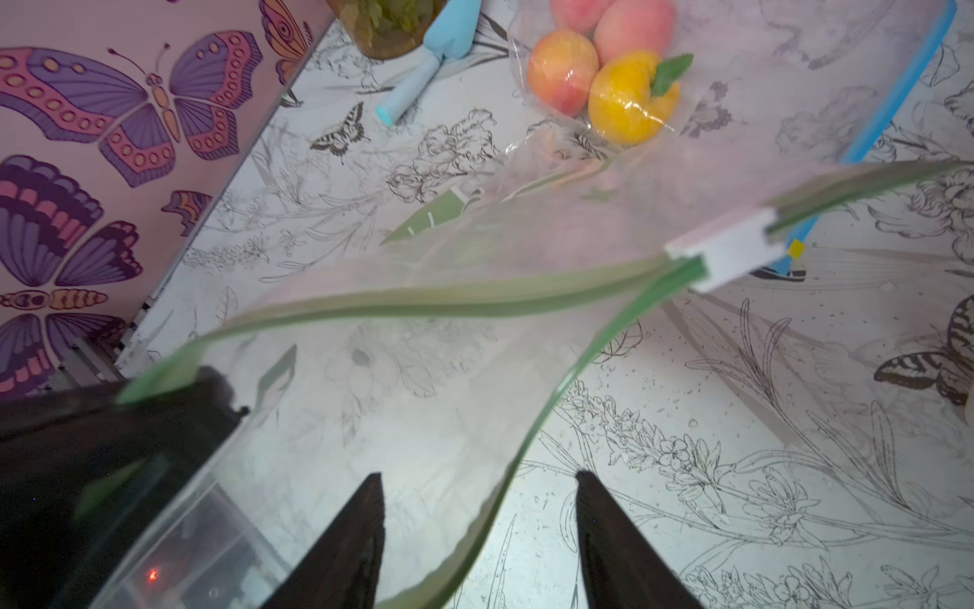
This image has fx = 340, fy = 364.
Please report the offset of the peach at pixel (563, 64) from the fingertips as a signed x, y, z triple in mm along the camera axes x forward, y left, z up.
(216, -77, 249)

